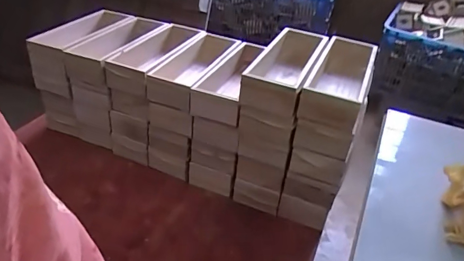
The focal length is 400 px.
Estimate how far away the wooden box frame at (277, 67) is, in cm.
82.0
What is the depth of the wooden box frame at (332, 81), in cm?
79.2
